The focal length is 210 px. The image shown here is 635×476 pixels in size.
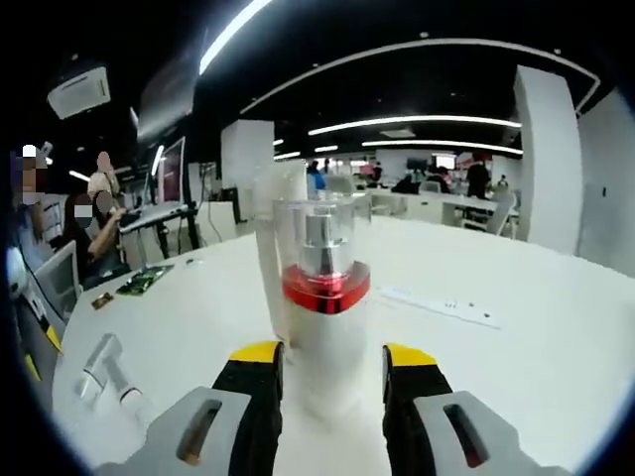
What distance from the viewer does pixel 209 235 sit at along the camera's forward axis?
1.809 m

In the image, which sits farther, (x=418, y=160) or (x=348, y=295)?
(x=418, y=160)

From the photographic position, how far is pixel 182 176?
0.527 metres

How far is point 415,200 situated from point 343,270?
2.128 meters

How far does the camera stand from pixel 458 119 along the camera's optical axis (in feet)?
10.499

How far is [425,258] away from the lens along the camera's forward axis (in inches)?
17.74

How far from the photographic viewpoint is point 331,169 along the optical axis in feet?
16.557

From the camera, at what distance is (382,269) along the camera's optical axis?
0.407 metres

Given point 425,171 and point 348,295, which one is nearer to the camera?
point 348,295

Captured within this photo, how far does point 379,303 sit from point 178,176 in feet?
2.343

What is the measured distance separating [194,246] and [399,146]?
522.7 centimetres

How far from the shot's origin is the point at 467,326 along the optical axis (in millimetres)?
220

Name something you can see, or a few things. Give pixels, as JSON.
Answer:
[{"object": "tube", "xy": [278, 227]}]

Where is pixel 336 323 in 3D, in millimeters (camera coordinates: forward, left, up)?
(89, -3, -33)

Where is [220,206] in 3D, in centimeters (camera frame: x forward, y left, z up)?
(184.2, 109.0, 41.7)

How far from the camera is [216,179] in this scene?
4344 millimetres

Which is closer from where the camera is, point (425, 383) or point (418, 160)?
point (425, 383)

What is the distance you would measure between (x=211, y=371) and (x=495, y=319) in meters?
0.365
